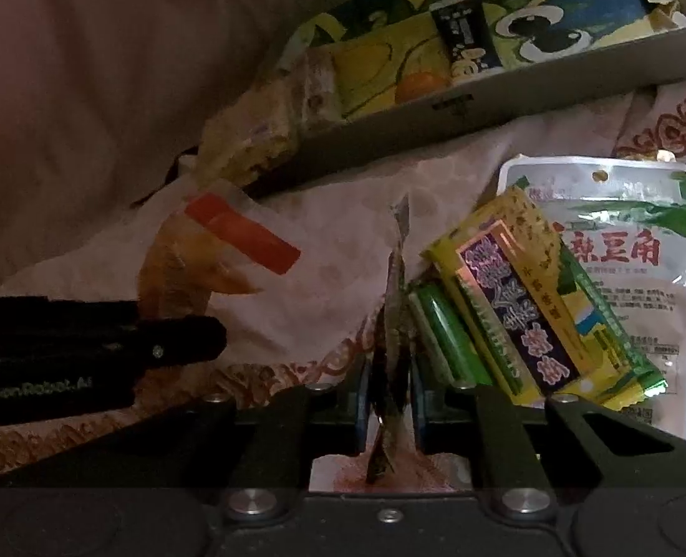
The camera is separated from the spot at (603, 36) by 237 mm.
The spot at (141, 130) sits 457 mm from the camera.
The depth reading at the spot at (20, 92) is 411 mm.
